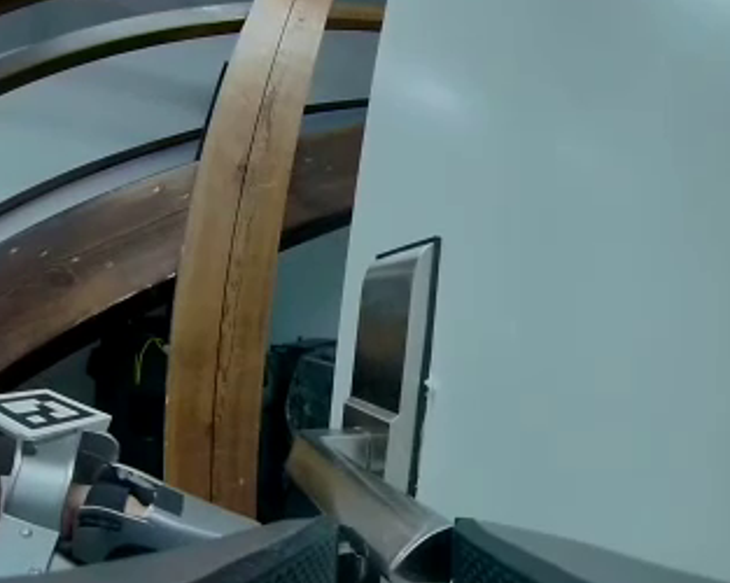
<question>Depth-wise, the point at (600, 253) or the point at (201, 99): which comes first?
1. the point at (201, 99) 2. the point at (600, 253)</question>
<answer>2. the point at (600, 253)</answer>
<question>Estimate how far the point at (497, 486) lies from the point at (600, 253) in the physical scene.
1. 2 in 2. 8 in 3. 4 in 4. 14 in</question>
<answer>3. 4 in</answer>
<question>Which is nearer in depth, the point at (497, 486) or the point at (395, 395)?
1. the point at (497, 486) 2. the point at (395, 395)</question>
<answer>1. the point at (497, 486)</answer>
